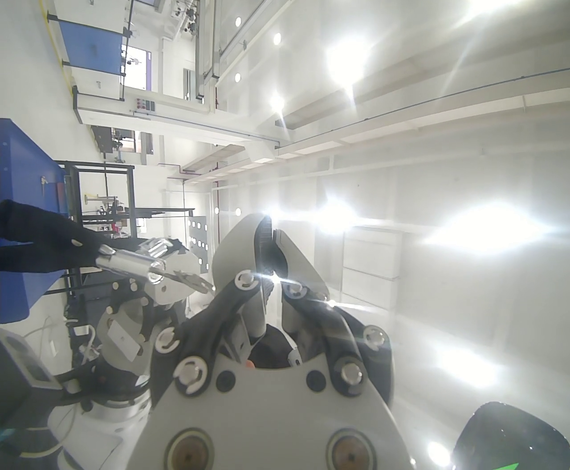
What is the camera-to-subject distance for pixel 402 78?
10.490 ft

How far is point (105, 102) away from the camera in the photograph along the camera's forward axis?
4818 millimetres

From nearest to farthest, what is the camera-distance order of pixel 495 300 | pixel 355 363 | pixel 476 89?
pixel 355 363 → pixel 476 89 → pixel 495 300

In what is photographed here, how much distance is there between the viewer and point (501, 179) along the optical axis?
2.756 m

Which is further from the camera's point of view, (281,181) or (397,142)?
(281,181)

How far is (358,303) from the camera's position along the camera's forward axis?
504.6 centimetres

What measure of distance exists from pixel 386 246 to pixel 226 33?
6.313 meters

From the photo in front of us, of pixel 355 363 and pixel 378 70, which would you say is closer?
pixel 355 363

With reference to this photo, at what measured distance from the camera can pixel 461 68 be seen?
269.7cm

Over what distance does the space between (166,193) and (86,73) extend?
3.814m

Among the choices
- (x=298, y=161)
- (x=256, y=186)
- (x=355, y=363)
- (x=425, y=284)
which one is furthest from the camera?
(x=256, y=186)

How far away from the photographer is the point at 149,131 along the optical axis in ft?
18.342

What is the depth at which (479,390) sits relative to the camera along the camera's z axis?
3219 mm

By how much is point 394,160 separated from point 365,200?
96.7 cm

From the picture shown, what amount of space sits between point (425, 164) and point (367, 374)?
4.508 metres

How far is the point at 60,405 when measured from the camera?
15.7cm

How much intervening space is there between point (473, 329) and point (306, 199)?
4.236 meters

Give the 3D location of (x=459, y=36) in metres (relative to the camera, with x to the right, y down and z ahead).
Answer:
(2.413, -2.621, 2.460)

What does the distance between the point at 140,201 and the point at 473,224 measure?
8.323 meters

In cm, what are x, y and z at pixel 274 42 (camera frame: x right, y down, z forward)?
(-4.0, -425.2, 450.0)

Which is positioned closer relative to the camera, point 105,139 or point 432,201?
point 432,201

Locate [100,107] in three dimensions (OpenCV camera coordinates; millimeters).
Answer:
(-4189, -3026, 4764)

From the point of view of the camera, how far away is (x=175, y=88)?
6.049 meters
